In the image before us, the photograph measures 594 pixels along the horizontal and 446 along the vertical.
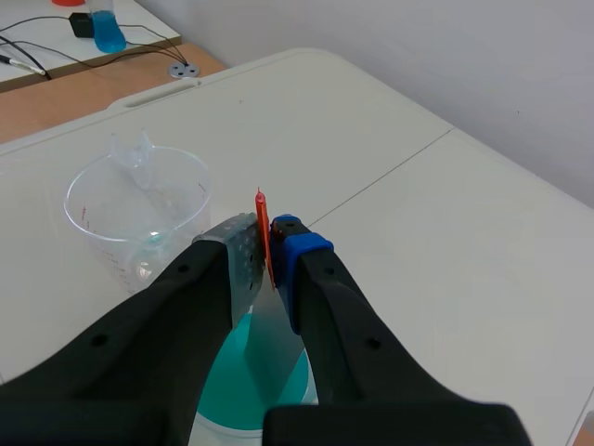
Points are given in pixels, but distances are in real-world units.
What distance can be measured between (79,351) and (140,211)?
0.254 metres

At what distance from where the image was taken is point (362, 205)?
379mm

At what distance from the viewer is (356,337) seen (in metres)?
0.067

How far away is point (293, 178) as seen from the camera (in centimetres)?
39.4

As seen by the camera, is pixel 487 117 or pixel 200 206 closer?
pixel 200 206

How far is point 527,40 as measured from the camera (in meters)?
0.443

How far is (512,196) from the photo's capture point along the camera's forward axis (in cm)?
41.4

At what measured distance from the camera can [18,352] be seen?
0.820ft

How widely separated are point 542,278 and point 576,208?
12.9 cm

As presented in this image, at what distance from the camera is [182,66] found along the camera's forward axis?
900mm

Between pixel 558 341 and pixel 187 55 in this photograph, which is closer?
pixel 558 341

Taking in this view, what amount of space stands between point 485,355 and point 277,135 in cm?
31.3

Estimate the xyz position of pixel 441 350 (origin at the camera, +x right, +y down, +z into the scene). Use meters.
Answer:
(0.111, 0.104, 0.289)

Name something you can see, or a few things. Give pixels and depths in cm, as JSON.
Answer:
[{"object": "blue solution", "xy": [250, 383], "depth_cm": 22.7}]

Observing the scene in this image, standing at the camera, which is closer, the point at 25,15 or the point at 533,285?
the point at 533,285

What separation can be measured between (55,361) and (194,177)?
213 millimetres

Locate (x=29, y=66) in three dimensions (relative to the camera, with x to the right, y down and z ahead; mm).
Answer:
(-611, -346, 802)

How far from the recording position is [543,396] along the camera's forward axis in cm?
27.5
